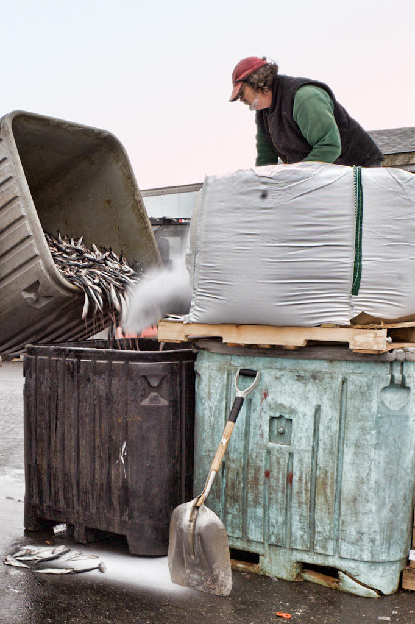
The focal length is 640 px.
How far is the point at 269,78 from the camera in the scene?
381 centimetres

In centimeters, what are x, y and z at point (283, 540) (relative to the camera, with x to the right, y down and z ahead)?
(40, 120, 334)

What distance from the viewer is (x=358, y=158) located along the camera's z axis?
4121 millimetres

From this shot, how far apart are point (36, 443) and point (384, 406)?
2.15 metres

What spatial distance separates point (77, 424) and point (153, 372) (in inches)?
25.0

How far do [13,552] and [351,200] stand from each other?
275 cm

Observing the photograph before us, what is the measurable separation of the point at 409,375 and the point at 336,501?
737 millimetres

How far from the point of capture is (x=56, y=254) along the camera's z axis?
4.94 meters

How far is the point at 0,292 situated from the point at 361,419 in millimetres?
2752

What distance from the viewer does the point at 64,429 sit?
384 centimetres

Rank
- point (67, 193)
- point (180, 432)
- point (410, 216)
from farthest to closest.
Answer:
point (67, 193) → point (180, 432) → point (410, 216)

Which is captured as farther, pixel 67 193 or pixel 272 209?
pixel 67 193

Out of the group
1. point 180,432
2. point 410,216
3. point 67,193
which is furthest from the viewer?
point 67,193

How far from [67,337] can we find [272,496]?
8.33ft

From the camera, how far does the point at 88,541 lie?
380 cm

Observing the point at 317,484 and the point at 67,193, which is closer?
the point at 317,484

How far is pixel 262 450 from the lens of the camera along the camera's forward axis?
340cm

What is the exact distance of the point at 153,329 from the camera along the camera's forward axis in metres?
4.86

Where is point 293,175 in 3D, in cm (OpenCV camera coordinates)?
(42, -67, 313)

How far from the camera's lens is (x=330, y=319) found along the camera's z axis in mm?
3158

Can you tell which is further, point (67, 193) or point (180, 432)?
point (67, 193)

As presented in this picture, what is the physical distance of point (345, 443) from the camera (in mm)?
3189

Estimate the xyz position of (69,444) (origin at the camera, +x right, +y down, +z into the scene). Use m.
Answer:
(-0.82, 0.79, 3.82)
